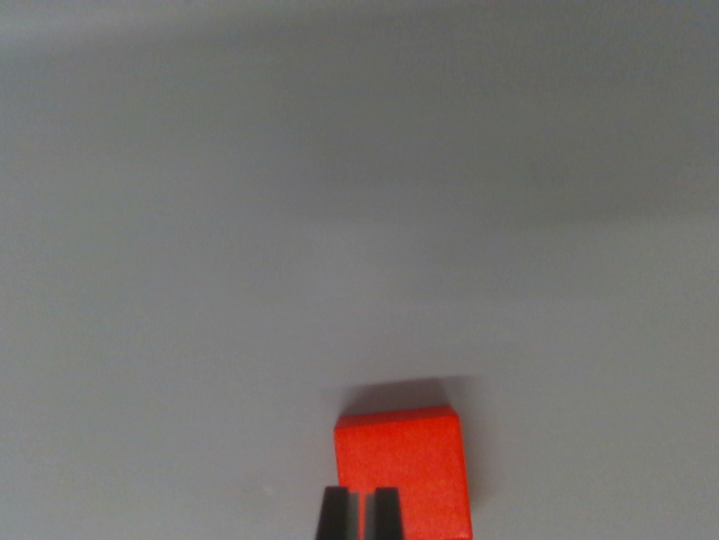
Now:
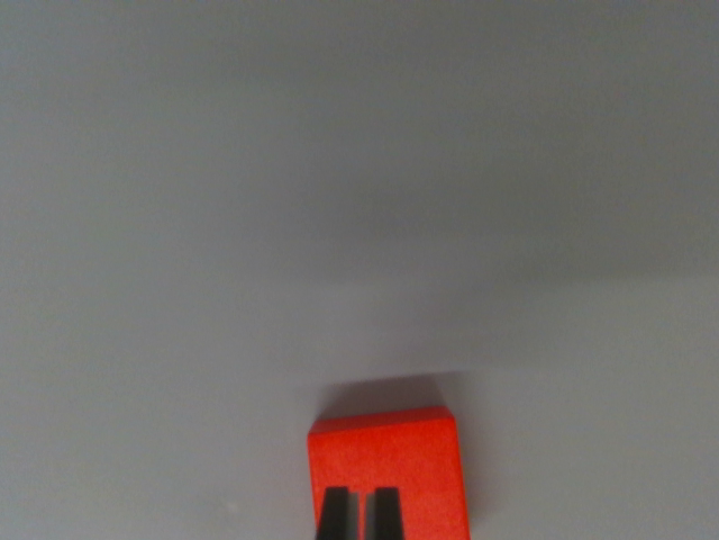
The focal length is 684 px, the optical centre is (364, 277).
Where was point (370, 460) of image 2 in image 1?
[386, 450]
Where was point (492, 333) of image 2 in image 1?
[491, 343]
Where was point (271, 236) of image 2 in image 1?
[301, 259]
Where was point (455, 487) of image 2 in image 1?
[458, 474]
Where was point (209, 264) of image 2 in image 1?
[249, 283]
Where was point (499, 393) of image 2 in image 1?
[496, 394]
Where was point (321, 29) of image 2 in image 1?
[345, 82]
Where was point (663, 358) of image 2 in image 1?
[637, 365]
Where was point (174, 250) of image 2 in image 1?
[219, 270]
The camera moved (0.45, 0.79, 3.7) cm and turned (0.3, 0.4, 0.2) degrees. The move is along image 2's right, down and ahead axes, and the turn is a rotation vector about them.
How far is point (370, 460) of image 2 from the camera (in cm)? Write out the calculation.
Match in image 1: (386, 450)
Lens distortion: small
With the camera's turn undone = (386, 450) rotated by (-0.3, -0.4, -0.2) degrees = (382, 454)
Shift in x = 382 − 370 = 12 px
Pixels from centre = 382 − 364 = 18 px
Depth = (focal length × move right − pixels from centre × move ahead) ÷ shift = (684 × 0.45 − 18 × 3.7) ÷ 12 = (307.8 − 66.6) ÷ 12 = 241.2 ÷ 12 = 20.1 cm
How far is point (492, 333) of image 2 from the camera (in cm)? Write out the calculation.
Match in image 1: (491, 343)
Lens distortion: small
With the camera's turn undone = (491, 343) rotated by (-0.3, -0.4, -0.2) degrees = (486, 346)
Shift in y = 346 − 333 = 13 px
Pixels from centre = 346 − 277 = 69 px
Depth = (focal length × move down − pixels from centre × move ahead) ÷ shift = (684 × 0.79 − 69 × 3.7) ÷ 13 = (540.36 − 255.3) ÷ 13 = 285.06 ÷ 13 = 21.9 cm
